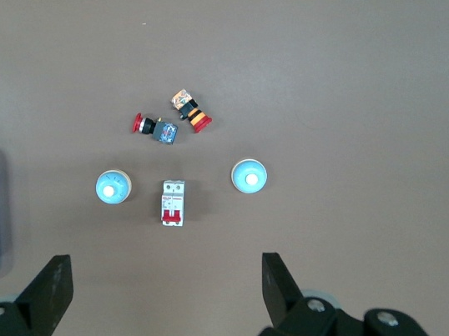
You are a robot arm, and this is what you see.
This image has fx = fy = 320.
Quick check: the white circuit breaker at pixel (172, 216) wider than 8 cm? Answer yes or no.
No

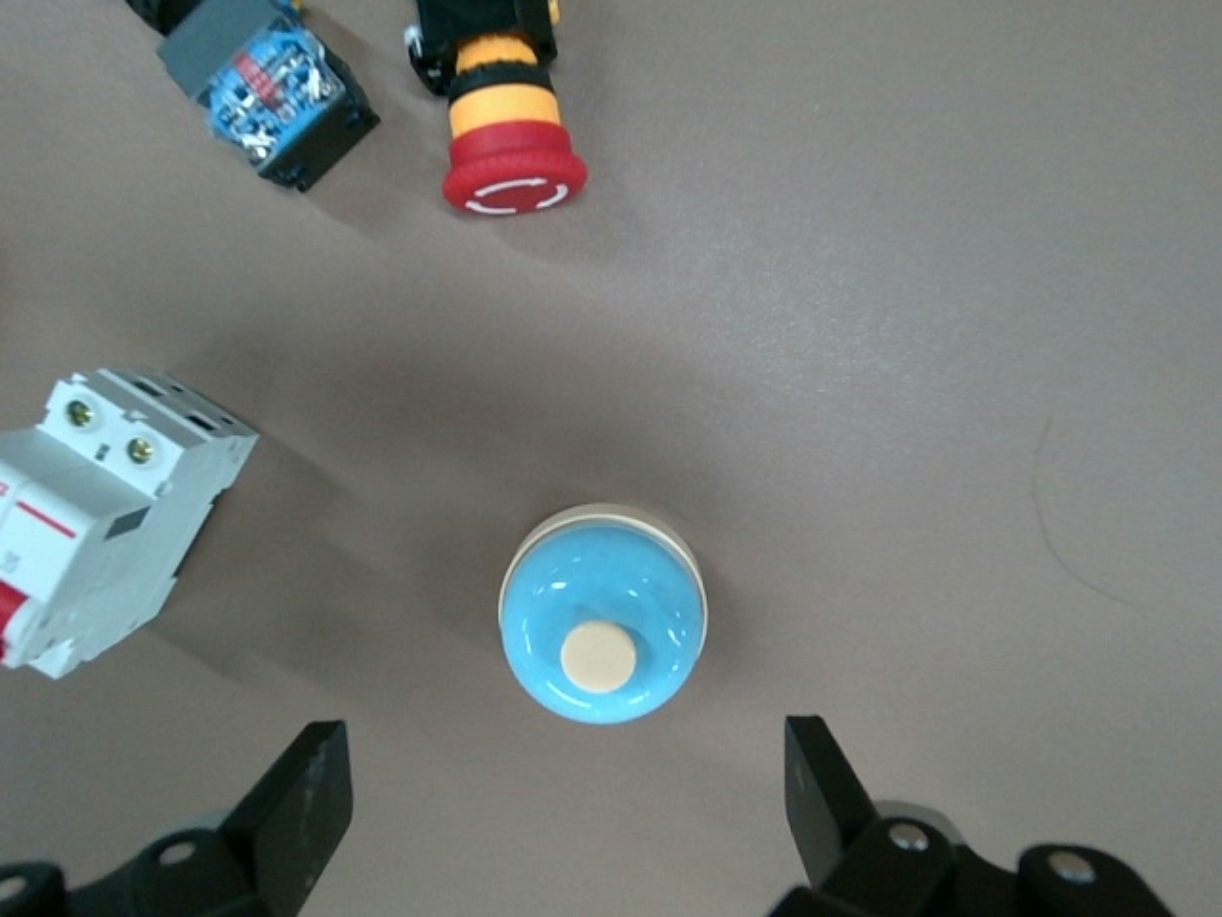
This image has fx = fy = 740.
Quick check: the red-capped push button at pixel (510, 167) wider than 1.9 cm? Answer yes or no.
Yes

